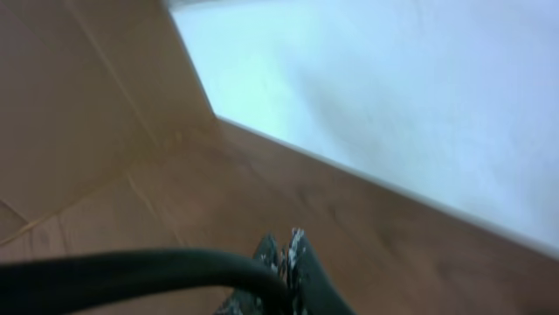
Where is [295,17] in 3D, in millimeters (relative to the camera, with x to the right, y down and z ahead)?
(33, -240, 491)

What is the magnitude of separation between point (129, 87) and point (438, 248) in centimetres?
82.9

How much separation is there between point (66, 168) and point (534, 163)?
3.198ft

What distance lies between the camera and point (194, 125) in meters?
0.956

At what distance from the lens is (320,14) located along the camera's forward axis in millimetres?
449

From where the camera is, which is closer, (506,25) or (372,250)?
(506,25)

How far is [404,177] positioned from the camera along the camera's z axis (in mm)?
511

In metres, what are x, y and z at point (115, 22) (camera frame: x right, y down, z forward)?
(-0.423, -0.351, 0.736)

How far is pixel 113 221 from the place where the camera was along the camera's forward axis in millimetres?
692

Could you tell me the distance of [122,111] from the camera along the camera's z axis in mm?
806

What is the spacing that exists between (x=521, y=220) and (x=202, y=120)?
0.855 m

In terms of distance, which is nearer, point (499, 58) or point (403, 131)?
point (499, 58)

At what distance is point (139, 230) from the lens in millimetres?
643

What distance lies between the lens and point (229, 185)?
68.3 cm

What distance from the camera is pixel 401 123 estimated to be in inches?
17.77

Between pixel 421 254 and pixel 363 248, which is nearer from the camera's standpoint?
pixel 421 254

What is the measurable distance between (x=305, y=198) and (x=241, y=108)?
37.5cm

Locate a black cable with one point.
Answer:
(131, 267)
